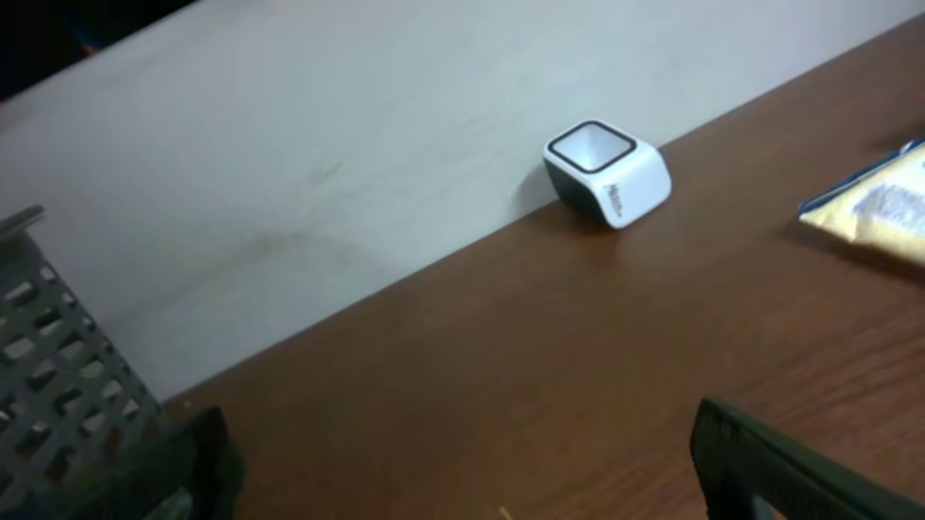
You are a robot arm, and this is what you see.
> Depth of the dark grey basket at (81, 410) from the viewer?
326 millimetres.
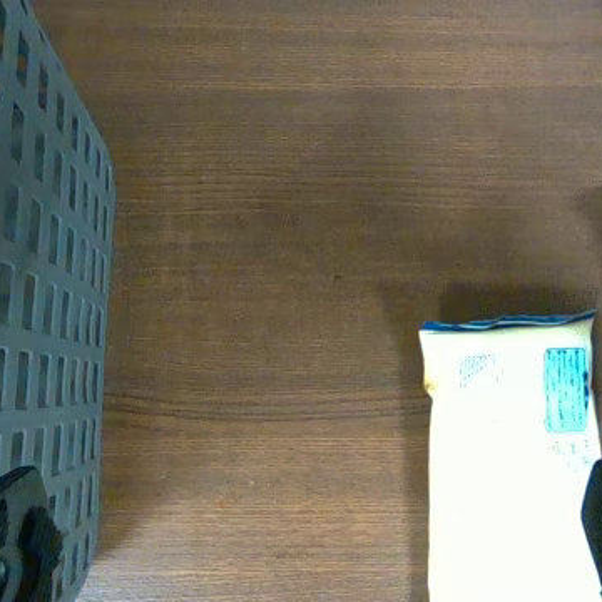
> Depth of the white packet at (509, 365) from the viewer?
382 millimetres.
